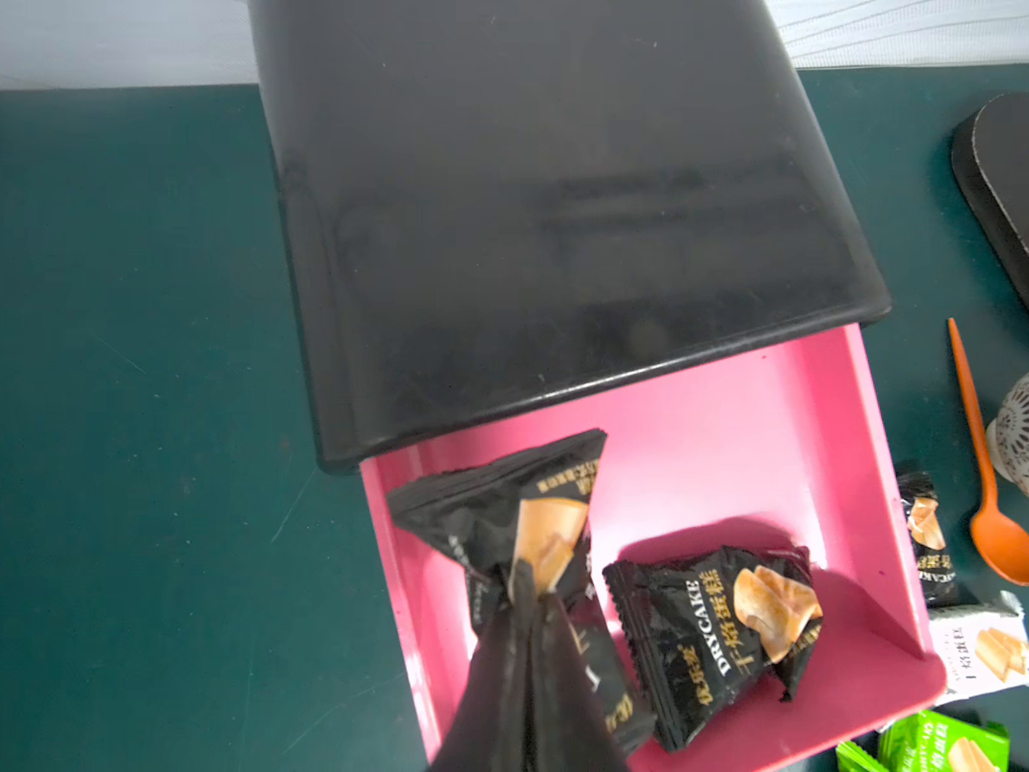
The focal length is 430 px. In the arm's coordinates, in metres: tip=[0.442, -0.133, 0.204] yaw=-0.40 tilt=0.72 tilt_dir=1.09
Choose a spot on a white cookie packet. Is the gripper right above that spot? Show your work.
White cookie packet: pixel (983, 647)
Where the gripper would land: (534, 620)
Offset right in the image ≈ 0.299 m
Offset up in the image ≈ -0.063 m
Image right, in the arm's axes = (cos(yaw), sin(yaw)) = (cos(-0.40), sin(-0.40)) = (0.921, -0.389)
Image up, in the arm's axes = (-sin(yaw), cos(yaw)) = (0.389, 0.921)
Move = offset right * image right + offset up * image up = 0.299 * (0.921, -0.389) + (-0.063) * (0.389, 0.921) = (0.251, -0.174) m
Target = tip + move = (0.442, -0.133) + (0.251, -0.174) = (0.693, -0.307) m
Distance to move = sqrt(0.251^2 + (-0.174)^2) = 0.305 m
Lined up (within 0.02 m)? 0.305 >= 0.02, so no
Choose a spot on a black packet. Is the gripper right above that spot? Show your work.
Black packet: pixel (935, 569)
Where the gripper would land: (534, 620)
Offset right in the image ≈ 0.277 m
Offset up in the image ≈ -0.020 m (measured parallel to the ground, though from here the point appears above the landing spot)
Image right, in the arm's axes = (cos(yaw), sin(yaw)) = (cos(-0.40), sin(-0.40)) = (0.921, -0.389)
Image up, in the arm's axes = (-sin(yaw), cos(yaw)) = (0.389, 0.921)
Move = offset right * image right + offset up * image up = 0.277 * (0.921, -0.389) + (-0.020) * (0.389, 0.921) = (0.247, -0.126) m
Target = tip + move = (0.442, -0.133) + (0.247, -0.126) = (0.689, -0.259) m
Distance to move = sqrt(0.247^2 + (-0.126)^2) = 0.277 m
Lined up (within 0.02 m)? 0.277 >= 0.02, so no
